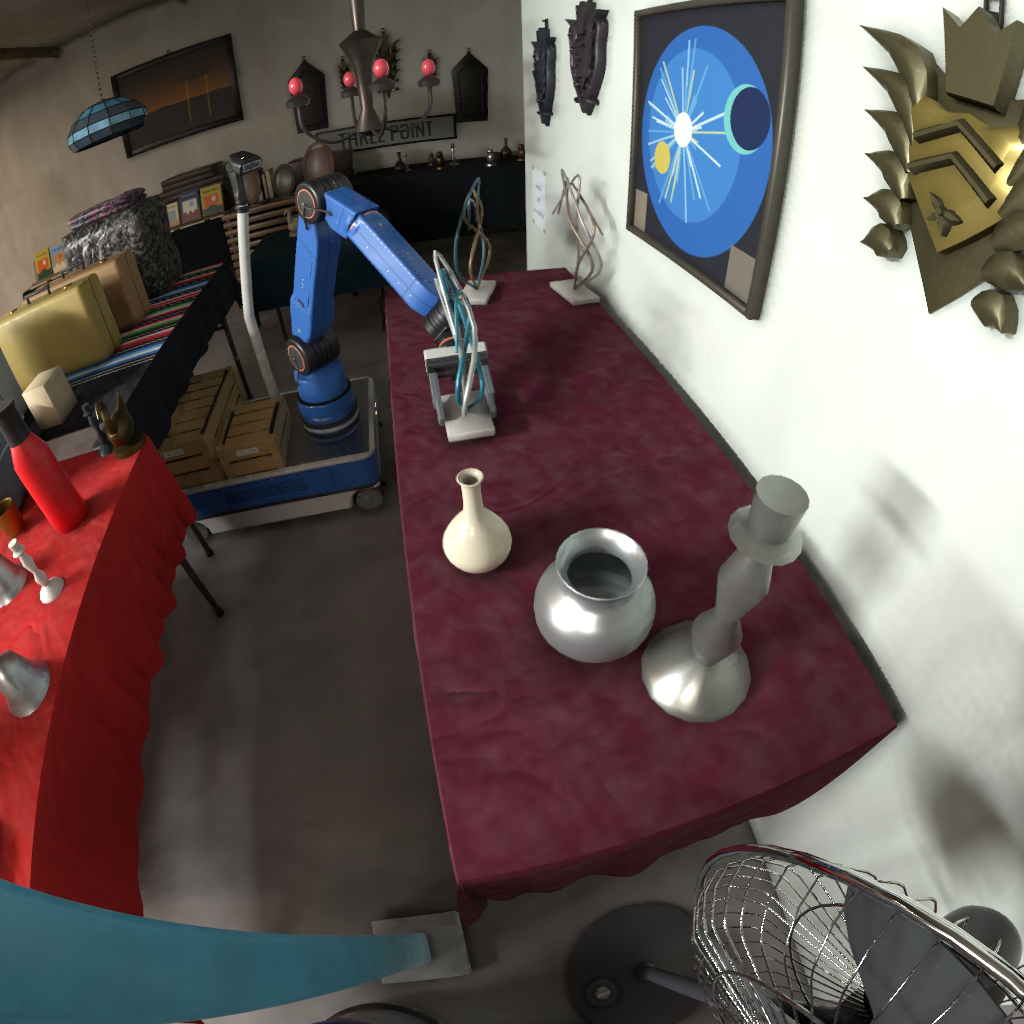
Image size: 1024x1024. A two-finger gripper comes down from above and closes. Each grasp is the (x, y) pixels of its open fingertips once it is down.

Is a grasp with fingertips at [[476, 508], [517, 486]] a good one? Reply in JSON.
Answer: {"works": false, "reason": "finger_hits_object"}

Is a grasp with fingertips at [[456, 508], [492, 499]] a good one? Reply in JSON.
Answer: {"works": true}

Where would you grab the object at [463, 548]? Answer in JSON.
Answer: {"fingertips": [[453, 512], [495, 490]]}

